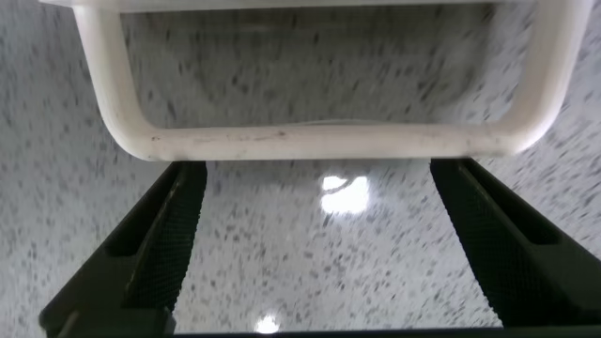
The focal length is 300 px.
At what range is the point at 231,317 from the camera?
179 millimetres

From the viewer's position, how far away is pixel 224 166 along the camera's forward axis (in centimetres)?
14.6

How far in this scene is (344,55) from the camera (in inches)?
5.03

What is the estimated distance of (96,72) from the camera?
0.098 meters

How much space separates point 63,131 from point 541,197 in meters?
0.233

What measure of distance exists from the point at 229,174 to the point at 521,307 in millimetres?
118

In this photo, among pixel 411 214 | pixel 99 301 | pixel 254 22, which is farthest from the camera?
pixel 411 214

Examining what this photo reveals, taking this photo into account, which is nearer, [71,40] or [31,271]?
[71,40]

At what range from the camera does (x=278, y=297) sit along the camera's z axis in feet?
0.567

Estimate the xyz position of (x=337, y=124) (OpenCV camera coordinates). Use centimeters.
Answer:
(2.0, -2.0, 13.8)

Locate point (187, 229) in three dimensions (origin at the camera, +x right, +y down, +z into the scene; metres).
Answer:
(-0.034, 0.020, 0.097)

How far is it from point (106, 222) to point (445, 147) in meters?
0.163

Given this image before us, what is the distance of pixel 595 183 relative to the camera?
0.145 meters

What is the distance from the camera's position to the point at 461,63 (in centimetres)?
12.8

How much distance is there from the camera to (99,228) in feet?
0.523

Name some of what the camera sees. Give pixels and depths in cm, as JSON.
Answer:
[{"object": "handle", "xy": [319, 141], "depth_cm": 9.2}]

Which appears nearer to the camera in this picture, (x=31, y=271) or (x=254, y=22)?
(x=254, y=22)

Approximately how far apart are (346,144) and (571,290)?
60mm
